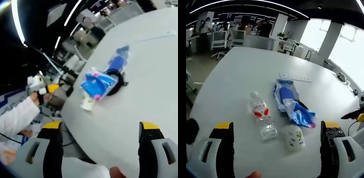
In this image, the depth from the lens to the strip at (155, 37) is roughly 22 cm.
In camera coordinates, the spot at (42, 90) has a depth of 30 cm.
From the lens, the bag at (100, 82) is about 29 cm away.
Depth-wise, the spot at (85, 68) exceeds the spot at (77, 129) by 33 cm.
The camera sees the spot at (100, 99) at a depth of 27 cm.
